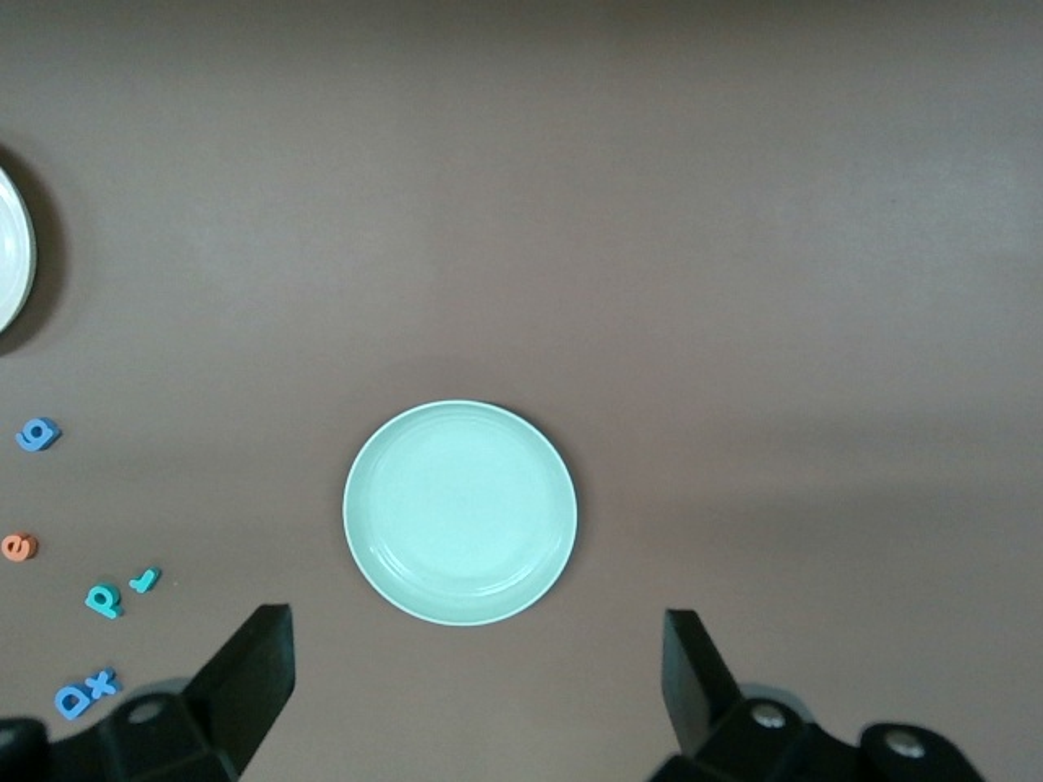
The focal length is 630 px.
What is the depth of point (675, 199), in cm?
51.4
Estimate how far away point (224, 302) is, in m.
0.544
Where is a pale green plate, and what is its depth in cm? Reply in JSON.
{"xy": [458, 496], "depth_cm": 55.4}
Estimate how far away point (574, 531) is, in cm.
53.0
